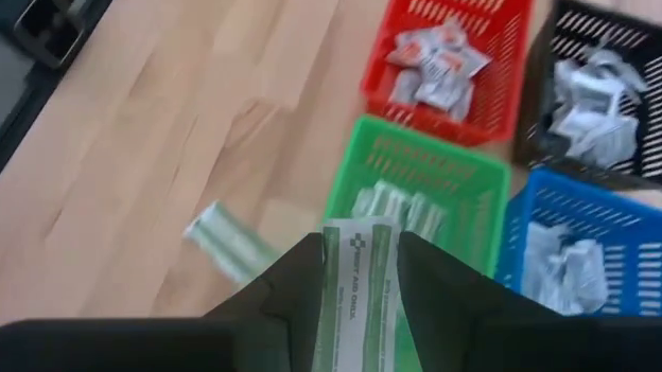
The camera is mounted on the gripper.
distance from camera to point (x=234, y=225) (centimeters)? 26.7 centimeters
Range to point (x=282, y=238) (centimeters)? 26.8 centimeters
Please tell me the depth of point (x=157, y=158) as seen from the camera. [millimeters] 278 millimeters
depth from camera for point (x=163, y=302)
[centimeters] 24.8 centimeters
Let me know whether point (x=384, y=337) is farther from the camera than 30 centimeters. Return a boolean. false
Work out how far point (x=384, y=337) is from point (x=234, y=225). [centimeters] 18.1 centimeters
